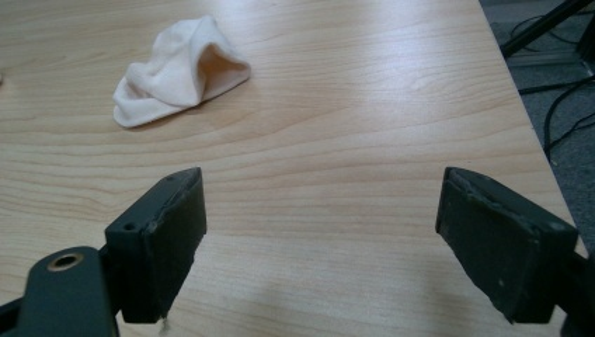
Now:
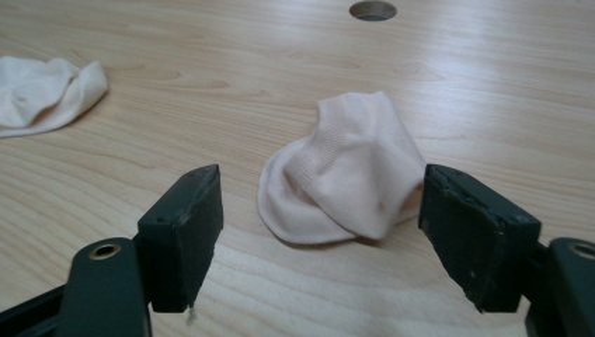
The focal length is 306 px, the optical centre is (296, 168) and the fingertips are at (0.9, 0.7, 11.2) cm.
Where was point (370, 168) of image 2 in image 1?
[190, 61]
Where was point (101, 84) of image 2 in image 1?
out of view
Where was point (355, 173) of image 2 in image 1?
[180, 68]
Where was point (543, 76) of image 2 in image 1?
out of view
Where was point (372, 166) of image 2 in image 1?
[191, 59]
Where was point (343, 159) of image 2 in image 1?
[171, 62]
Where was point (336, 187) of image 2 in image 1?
[163, 79]
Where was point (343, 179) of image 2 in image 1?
[169, 73]
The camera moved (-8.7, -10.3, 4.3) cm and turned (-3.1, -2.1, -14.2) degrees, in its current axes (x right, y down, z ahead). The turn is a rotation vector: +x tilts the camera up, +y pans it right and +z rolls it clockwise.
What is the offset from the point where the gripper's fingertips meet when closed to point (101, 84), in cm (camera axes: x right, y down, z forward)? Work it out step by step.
In image 1: out of view, so can't triangulate
Depth ≈ 25.2 cm
Right of the camera = (x - centre x) * depth / focal length = (101 - 296) * 25.2 / 306 = -16.1 cm
Down from the camera = (y - centre y) * depth / focal length = (84 - 168) * 25.2 / 306 = -6.9 cm
Offset = (right, down, depth) - fingertips = (-16.1, -6.9, 25.2) - (0.9, 0.7, 11.2) = (-17.0, -7.6, 14.0) cm
Would the fingertips close on that exact spot? no
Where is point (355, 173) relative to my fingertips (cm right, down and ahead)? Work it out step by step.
In image 1: (180, 68)
Lens distortion: small
Without the rotation = (180, 68) rotated by (3.1, 2.1, 14.2) degrees = (220, 26)
Parallax in y = 26 - 173 = -147 px
Pixels from centre = 26 - 168 = -142 px
Depth = (focal length * move down - pixels from centre * move ahead) / parallax = (306 * (-10.3) - (-142) * 4.3) / (-147) = (-3151.8 - (-610.6)) / (-147) = -2541.2 / (-147) = 17.3 cm
Right of the camera = (x - centre x) * depth / focal length = (355 - 296) * 17.3 / 306 = 3.3 cm
Down from the camera = (y - centre y) * depth / focal length = (173 - 168) * 17.3 / 306 = 0.3 cm
Offset = (right, down, depth) - fingertips = (3.3, 0.3, 17.3) - (0.9, 0.7, 11.2) = (2.4, -0.4, 6.1) cm
Would the fingertips close on that exact spot? no
